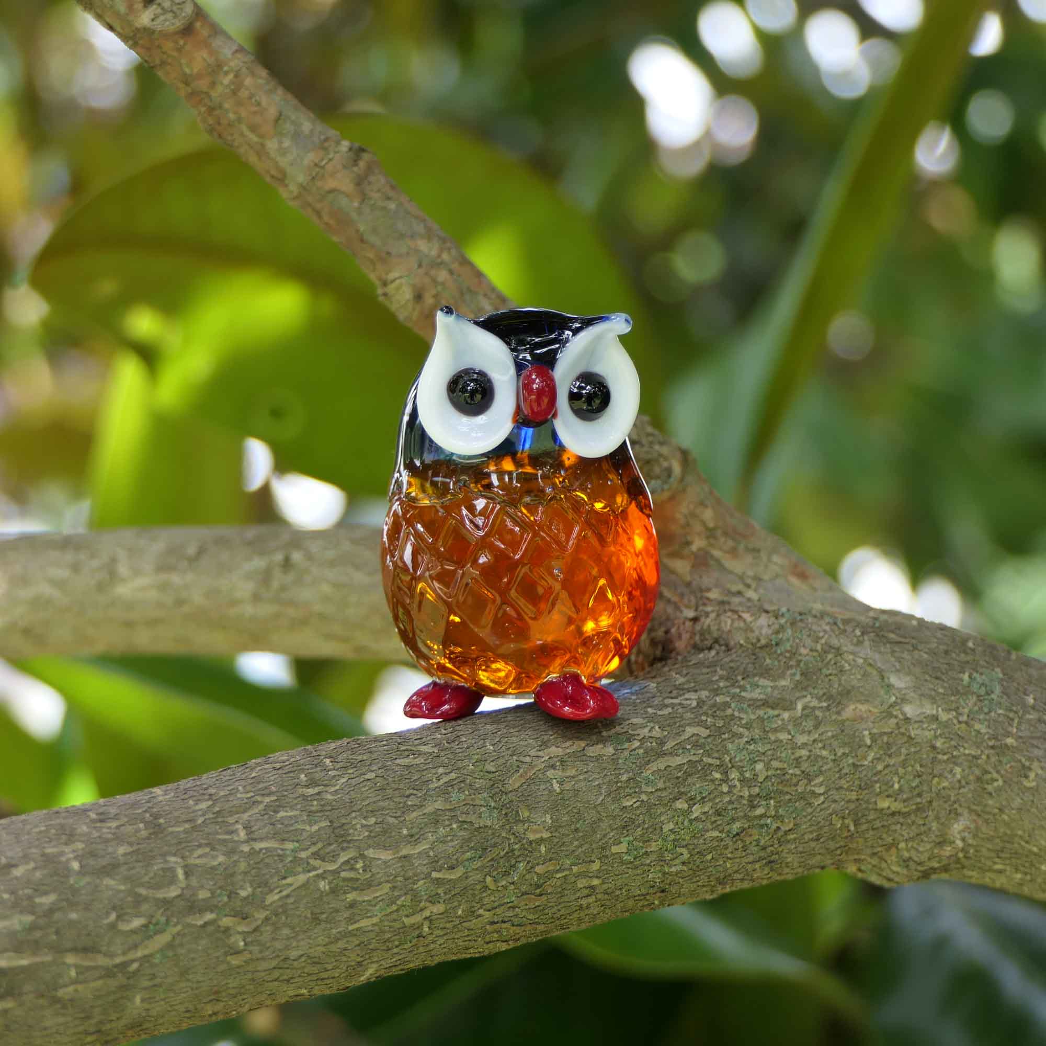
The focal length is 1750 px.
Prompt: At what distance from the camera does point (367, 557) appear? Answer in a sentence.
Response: Point (367, 557) has a depth from the camera of 285 mm.

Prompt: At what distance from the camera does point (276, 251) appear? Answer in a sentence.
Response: Point (276, 251) has a depth from the camera of 315 mm.

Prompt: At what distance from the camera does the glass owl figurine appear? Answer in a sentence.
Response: The glass owl figurine has a depth from the camera of 211 mm.

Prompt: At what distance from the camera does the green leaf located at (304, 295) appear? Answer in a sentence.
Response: The green leaf located at (304, 295) has a depth from the camera of 318 mm.

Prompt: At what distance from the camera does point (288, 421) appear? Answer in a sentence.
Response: Point (288, 421) has a depth from the camera of 325 mm.

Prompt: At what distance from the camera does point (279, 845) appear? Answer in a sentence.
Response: Point (279, 845) has a depth from the camera of 189 mm.

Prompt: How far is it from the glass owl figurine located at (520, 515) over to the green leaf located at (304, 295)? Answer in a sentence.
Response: The distance of the glass owl figurine located at (520, 515) from the green leaf located at (304, 295) is about 121 mm.

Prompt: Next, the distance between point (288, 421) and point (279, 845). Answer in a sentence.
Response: Between point (288, 421) and point (279, 845), the distance is 147 mm.

